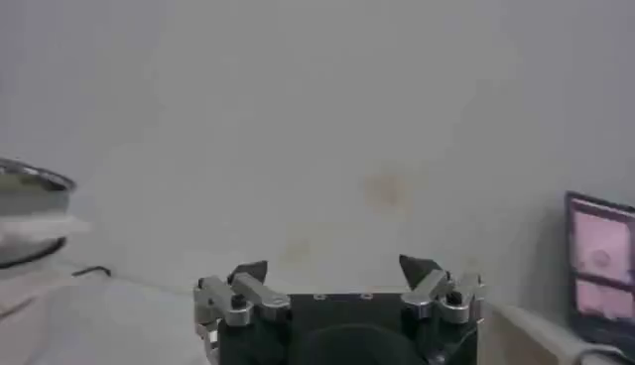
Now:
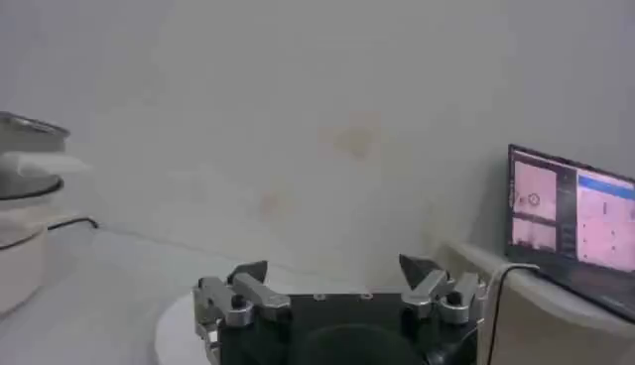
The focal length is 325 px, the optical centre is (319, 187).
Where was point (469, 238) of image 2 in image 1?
[521, 301]
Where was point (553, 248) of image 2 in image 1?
[630, 318]
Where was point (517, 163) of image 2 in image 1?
[577, 213]
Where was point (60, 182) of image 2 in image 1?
[61, 239]
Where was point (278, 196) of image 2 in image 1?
[302, 247]
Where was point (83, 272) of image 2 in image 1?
[86, 334]
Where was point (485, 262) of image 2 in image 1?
[547, 337]
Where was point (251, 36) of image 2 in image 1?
[277, 77]
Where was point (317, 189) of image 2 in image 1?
[344, 240]
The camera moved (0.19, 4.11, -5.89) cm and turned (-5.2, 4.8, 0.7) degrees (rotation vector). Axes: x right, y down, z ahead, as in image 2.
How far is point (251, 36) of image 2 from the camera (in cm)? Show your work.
Same point in image 1: (277, 77)
Lens distortion: small
Corrected for the turn = (277, 77) rotated by (5.2, -4.8, -0.7) degrees = (245, 42)
Parallax in x = 245 - 251 = -6 px, too small to triangulate
Depth by eye: about 68.0 cm
